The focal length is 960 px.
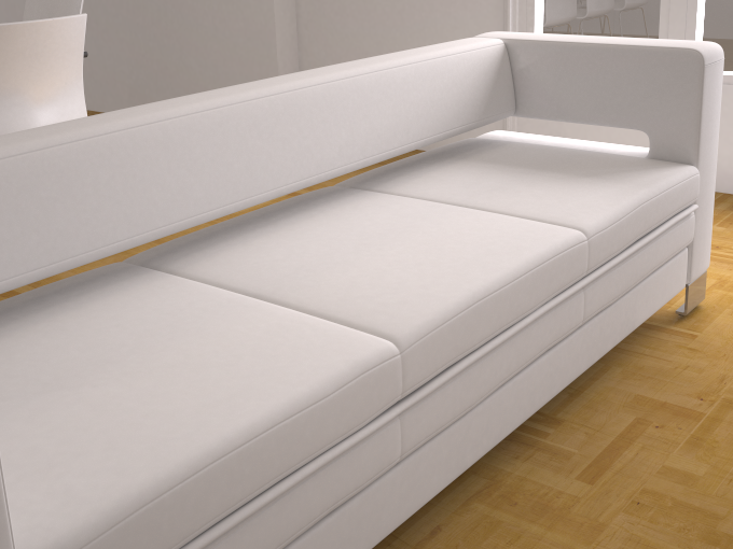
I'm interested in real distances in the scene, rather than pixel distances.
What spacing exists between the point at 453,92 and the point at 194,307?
4.23 feet

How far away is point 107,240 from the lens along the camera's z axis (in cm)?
193

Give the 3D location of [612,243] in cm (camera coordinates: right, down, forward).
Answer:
(61, -8, 238)

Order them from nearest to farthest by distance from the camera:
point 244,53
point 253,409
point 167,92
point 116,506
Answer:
point 116,506 < point 253,409 < point 244,53 < point 167,92

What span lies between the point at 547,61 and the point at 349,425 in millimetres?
1766

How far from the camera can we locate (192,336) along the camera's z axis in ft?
5.72

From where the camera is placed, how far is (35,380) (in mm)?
1603

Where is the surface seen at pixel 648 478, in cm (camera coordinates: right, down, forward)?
(64, 46, 221)

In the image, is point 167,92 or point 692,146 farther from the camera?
point 167,92

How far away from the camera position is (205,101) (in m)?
2.14

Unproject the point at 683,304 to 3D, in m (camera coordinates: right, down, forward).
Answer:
(1.01, 0.09, 3.07)

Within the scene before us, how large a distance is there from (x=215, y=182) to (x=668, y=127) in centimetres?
144

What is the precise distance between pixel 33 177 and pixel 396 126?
3.68 feet

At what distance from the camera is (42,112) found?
369 cm

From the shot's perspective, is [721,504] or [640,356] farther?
[640,356]

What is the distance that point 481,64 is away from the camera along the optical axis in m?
2.96

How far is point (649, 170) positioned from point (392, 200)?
2.56 feet

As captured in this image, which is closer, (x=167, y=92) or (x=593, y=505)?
(x=593, y=505)

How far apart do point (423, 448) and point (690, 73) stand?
4.94 feet

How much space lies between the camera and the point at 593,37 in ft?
9.84

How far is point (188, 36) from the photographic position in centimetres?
592

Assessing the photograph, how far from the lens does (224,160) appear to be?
2.16m

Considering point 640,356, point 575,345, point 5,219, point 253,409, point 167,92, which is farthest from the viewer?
point 167,92
